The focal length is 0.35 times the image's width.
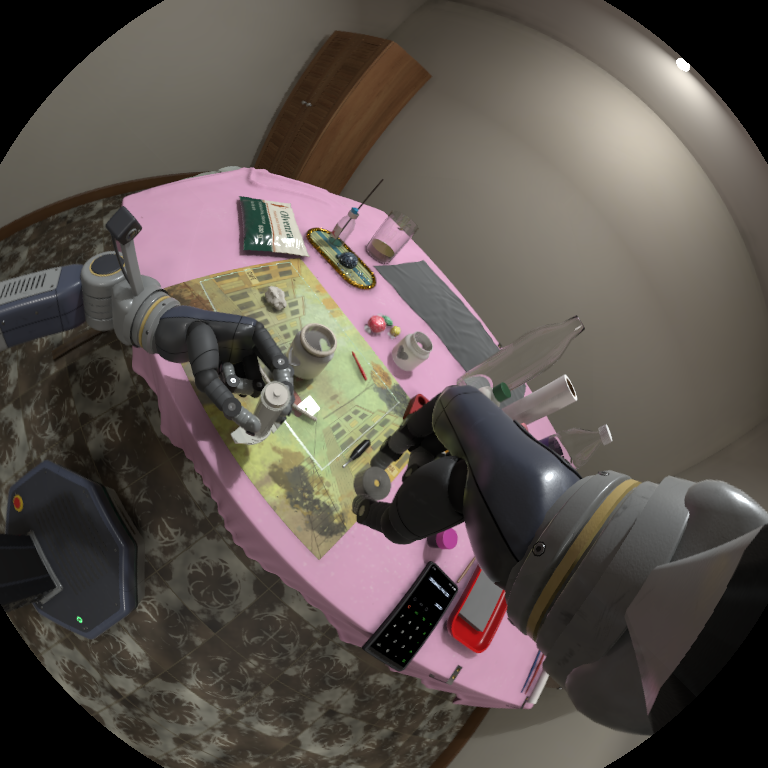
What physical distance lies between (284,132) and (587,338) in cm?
261.3

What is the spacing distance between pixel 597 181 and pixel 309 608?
100.96 inches

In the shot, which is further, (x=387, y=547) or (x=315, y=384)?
(x=315, y=384)

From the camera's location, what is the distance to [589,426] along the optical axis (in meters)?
1.525

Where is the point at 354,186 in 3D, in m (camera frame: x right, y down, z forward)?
(-0.244, -1.635, 1.778)

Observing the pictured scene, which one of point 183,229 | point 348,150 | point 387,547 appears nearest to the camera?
point 387,547

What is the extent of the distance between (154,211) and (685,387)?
258.2 cm

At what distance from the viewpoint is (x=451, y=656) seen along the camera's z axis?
0.254 meters

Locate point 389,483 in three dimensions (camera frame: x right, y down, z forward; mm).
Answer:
(4, 73, 188)

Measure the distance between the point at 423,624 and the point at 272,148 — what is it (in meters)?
2.659

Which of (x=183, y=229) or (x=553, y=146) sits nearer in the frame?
(x=183, y=229)

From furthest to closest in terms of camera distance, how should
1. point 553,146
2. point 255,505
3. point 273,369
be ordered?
point 553,146
point 255,505
point 273,369

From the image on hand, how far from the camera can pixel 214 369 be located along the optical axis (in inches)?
7.86

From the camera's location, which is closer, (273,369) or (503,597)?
(273,369)

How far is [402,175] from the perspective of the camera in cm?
153.9

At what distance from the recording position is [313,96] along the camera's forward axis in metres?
1.017

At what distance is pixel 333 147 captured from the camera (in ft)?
4.369

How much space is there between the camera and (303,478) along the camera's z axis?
0.296 m

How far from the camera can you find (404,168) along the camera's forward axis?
1.502m

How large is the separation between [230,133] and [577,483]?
2.621 m

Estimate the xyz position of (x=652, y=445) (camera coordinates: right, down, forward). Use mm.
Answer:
(1994, 457, 1220)

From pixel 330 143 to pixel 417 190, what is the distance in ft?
2.354

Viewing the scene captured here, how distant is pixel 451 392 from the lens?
0.431 ft
